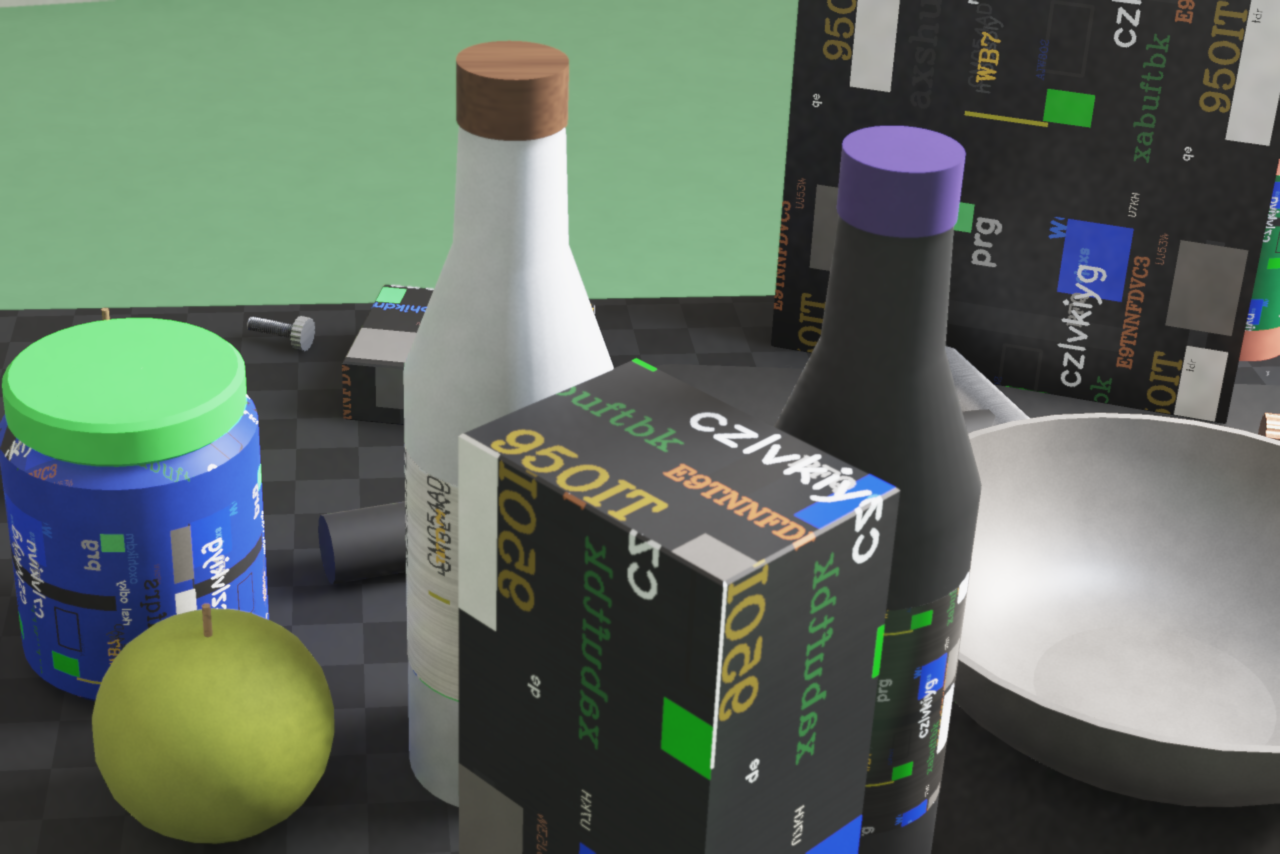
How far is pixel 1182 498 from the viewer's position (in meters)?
0.774

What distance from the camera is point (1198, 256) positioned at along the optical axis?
2.819 ft

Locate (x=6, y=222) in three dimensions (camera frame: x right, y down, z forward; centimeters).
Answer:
(-89.8, -29.0, 304.0)

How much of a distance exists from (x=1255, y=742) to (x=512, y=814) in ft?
0.891

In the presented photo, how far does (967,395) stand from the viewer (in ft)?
2.793

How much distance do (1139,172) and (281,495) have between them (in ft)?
1.178

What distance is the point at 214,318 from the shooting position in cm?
93.7

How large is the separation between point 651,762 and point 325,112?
3.051 m

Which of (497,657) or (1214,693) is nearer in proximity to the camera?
(497,657)

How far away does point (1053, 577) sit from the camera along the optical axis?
76.2 centimetres

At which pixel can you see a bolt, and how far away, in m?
[294, 331], 0.906 m

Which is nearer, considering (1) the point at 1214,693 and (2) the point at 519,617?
(2) the point at 519,617

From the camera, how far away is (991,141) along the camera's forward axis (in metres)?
0.862

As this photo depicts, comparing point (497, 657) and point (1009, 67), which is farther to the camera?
point (1009, 67)

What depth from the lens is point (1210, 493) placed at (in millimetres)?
771

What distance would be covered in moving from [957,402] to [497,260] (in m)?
0.129

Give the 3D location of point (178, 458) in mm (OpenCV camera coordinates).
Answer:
(-141, 10, 656)

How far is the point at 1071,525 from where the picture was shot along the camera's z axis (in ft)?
2.533
